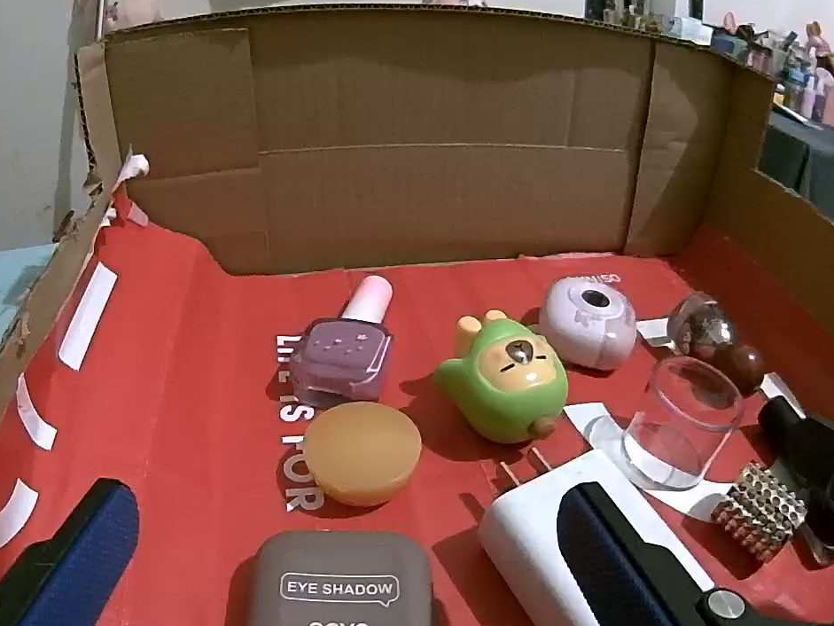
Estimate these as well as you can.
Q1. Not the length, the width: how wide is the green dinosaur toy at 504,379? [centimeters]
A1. 4.1 cm

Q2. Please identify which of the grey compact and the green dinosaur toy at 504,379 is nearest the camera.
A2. The grey compact

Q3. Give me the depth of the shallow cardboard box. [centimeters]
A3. 25.0 cm

